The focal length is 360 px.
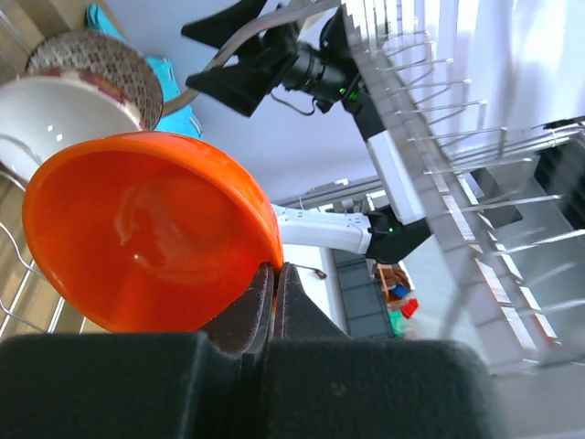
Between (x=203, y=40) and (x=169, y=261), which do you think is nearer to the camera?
(x=169, y=261)

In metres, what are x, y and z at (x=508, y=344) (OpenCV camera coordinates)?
(0.080, 0.045, 0.133)

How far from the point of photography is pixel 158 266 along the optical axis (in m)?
0.181

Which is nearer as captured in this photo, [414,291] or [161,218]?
[161,218]

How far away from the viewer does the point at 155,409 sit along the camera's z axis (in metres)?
0.030

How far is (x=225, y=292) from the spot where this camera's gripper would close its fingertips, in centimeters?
4.4

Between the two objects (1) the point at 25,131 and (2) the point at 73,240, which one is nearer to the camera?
(2) the point at 73,240

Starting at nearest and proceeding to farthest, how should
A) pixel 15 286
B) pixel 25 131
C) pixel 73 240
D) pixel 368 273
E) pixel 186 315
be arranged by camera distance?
pixel 73 240
pixel 186 315
pixel 25 131
pixel 15 286
pixel 368 273

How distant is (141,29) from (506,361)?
749 mm

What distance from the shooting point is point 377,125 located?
1.646 ft

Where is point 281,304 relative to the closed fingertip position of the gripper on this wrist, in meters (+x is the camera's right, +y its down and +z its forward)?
(0.003, 0.003, -0.053)

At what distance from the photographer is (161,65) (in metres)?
0.651

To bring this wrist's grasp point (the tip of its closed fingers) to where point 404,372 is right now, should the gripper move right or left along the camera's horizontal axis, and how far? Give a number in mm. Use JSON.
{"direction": "right", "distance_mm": 16}

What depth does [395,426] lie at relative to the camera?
0.029 m

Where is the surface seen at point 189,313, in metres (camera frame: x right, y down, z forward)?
(-0.052, 0.044, 0.176)

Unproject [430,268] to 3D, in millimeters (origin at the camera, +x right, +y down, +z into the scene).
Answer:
(1109, 363, 2909)

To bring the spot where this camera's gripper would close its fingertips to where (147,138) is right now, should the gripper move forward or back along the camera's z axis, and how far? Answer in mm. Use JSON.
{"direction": "back", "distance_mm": 28}

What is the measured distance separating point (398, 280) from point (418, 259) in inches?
13.34

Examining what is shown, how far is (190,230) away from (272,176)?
0.787 metres

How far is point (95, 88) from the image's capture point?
0.264 metres

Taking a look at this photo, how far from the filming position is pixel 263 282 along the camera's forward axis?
0.116 meters

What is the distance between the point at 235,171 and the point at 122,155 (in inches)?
2.02

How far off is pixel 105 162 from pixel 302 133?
756mm

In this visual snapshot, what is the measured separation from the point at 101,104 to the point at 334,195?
76.2 cm

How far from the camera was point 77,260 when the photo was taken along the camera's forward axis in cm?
15.7

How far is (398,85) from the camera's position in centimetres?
33.2

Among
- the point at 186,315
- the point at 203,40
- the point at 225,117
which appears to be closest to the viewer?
the point at 186,315
